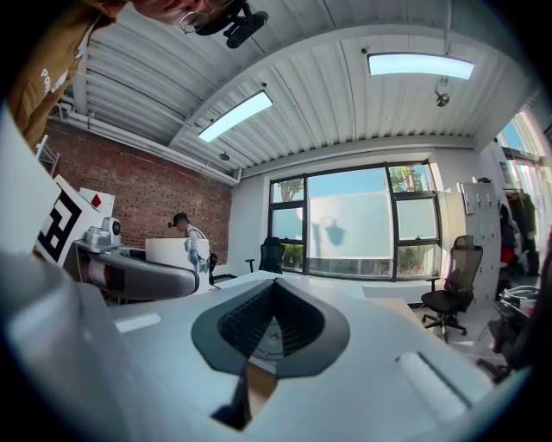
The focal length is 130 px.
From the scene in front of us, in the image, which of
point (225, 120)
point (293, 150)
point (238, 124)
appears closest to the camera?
point (225, 120)

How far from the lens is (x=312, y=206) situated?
2.680 meters

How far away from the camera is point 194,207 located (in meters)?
2.666

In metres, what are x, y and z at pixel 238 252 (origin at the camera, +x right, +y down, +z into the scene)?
(-0.963, 0.883, 3.130)

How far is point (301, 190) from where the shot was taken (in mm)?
2876

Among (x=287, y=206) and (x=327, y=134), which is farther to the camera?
(x=287, y=206)

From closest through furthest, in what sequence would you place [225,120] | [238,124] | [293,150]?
[225,120] < [238,124] < [293,150]

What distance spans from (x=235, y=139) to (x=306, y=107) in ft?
4.524

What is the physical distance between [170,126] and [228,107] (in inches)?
47.93

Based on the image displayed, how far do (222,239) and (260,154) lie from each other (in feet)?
7.511

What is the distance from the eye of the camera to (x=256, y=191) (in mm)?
3119

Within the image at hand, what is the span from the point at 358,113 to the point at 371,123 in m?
0.323

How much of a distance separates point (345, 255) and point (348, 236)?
0.374 m

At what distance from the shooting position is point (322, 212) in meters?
2.559

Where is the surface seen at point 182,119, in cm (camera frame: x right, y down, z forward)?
(-152.2, -157.6, 152.4)

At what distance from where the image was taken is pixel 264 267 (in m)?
2.426

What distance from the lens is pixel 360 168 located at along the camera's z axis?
2230 mm

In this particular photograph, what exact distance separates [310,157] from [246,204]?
1871 mm

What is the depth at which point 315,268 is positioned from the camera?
2.455 meters

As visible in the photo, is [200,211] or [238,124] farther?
[200,211]

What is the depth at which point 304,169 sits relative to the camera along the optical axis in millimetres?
2656

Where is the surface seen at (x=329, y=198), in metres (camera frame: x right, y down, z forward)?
(1.072, -0.371, 2.511)

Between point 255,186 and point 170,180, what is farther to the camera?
point 255,186
